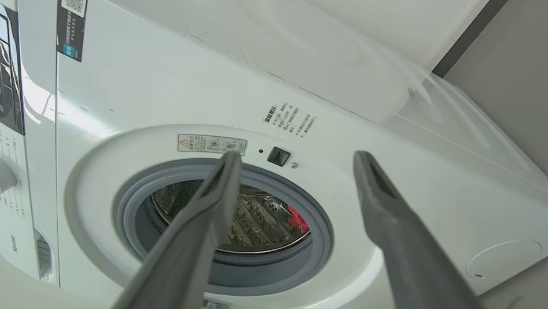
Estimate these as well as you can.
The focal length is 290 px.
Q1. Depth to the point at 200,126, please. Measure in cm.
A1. The point at 200,126 sits about 33.0 centimeters away.

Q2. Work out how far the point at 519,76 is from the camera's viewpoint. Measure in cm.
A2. About 59.3 centimeters from the camera.

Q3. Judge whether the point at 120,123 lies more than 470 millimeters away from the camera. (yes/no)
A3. No

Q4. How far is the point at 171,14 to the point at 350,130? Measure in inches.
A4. approx 8.2 inches

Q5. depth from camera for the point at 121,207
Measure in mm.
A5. 431 millimeters, roughly.

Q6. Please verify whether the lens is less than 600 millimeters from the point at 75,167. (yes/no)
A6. Yes

